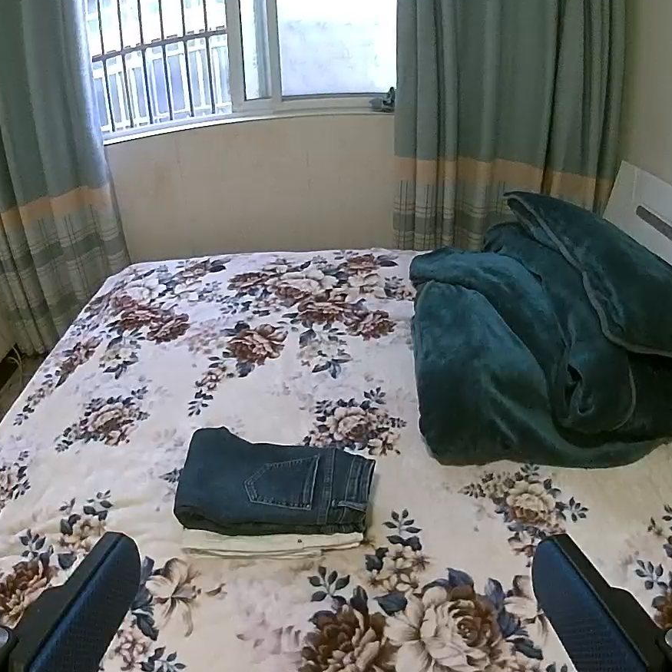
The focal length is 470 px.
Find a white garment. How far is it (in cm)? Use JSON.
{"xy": [273, 541], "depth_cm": 70.8}
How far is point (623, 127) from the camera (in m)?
1.245
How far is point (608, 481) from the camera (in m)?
0.798
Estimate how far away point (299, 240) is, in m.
1.764
